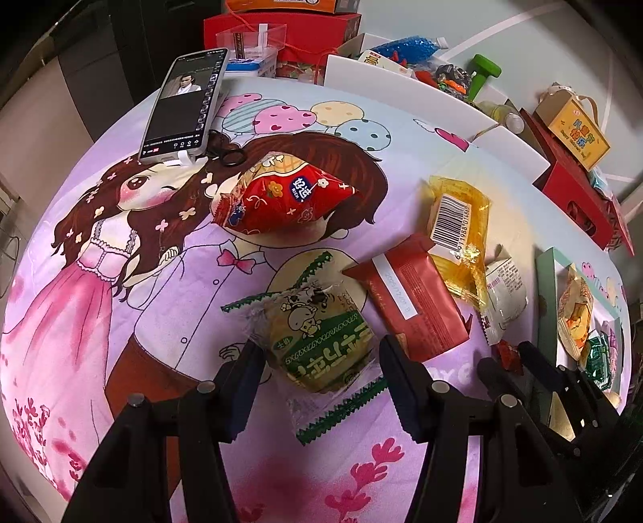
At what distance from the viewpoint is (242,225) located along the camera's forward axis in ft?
0.41

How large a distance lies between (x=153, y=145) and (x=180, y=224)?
0.357 ft

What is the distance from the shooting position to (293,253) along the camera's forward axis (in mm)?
162

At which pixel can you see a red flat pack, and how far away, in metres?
(408,298), 0.132 metres

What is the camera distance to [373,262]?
5.65 inches

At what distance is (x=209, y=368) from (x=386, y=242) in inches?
5.87

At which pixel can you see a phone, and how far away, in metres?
[183, 107], 0.178 metres

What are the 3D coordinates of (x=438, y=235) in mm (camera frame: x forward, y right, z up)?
(144, 75, 26)

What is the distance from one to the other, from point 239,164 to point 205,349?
15.0 cm

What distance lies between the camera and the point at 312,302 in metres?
0.12

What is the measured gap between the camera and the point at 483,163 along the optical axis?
24.7 centimetres

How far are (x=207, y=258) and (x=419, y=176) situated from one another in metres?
0.20

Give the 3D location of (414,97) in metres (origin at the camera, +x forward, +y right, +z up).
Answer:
(0.269, 0.137, 0.260)

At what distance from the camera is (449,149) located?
24.0cm

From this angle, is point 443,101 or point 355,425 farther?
point 443,101

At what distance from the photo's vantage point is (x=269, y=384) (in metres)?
0.13

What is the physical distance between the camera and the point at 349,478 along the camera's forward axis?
0.381ft

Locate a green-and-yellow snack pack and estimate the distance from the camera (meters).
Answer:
(320,342), 0.110 meters

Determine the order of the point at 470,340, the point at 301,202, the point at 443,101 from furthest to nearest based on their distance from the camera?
the point at 443,101 > the point at 470,340 > the point at 301,202

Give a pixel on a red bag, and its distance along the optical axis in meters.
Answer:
[287, 199], 0.137 meters

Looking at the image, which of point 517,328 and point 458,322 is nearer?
point 458,322
